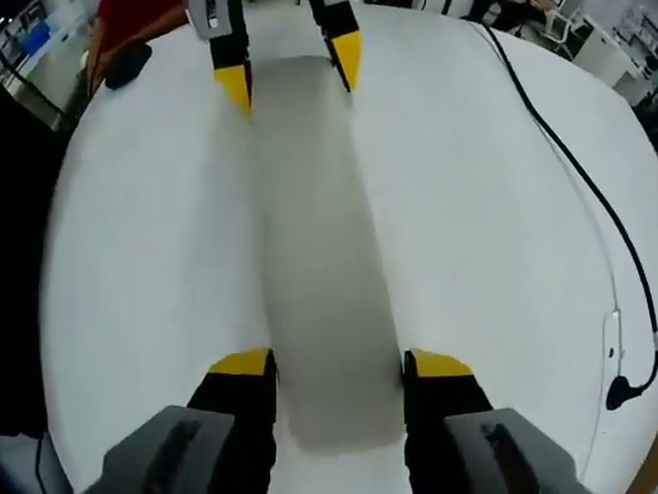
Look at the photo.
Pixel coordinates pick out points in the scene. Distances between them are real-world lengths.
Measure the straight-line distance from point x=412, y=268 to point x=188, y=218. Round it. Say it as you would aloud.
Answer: Six inches.
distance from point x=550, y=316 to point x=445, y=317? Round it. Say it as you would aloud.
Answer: Four inches.
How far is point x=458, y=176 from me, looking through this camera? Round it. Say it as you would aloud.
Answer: Seven inches.
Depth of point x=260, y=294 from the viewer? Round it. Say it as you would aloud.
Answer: Six inches.
